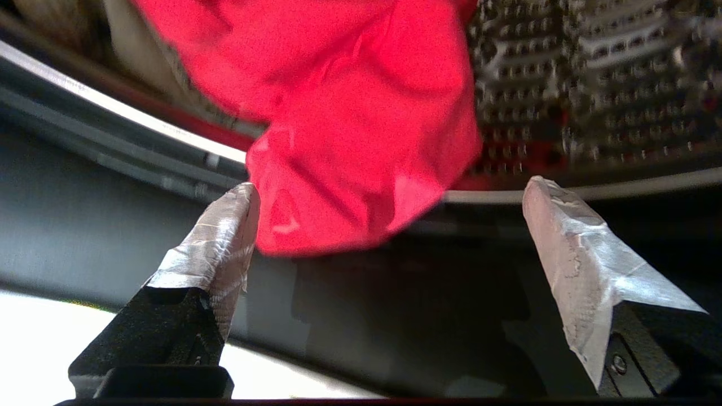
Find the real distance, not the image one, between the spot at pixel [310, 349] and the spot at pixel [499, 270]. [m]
0.094 m

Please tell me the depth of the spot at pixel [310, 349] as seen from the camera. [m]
0.173 m

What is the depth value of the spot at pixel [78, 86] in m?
0.194 m

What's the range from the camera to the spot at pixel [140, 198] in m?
0.188 m

